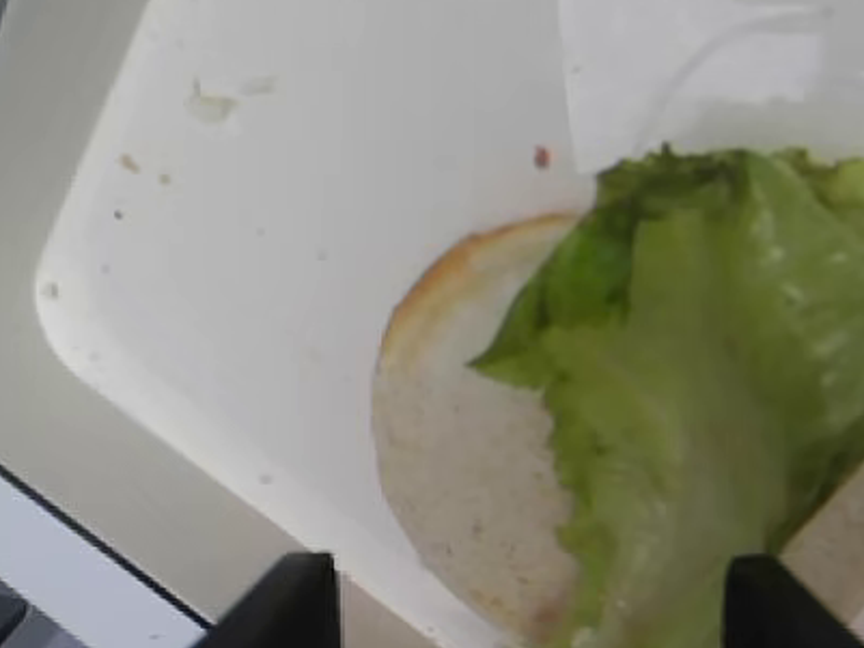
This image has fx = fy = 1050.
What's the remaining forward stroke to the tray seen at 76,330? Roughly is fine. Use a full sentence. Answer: The along-axis distance from the fingertips to the tray seen at 76,330 works out to 11 cm.
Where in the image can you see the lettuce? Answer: 731,382
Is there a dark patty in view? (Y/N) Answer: N.
